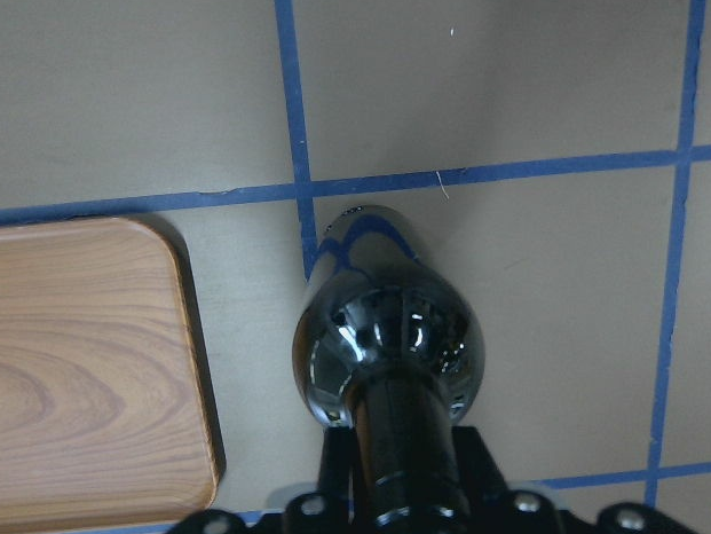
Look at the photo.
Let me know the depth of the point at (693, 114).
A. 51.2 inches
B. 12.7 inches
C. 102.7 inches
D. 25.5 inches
B
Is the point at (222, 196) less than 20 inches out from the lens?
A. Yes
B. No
A
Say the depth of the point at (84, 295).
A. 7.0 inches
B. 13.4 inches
B
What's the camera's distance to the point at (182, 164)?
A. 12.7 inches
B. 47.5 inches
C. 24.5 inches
A
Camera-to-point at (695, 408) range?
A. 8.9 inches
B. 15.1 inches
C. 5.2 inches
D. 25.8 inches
B
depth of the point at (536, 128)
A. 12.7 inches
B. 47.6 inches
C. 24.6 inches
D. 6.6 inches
A
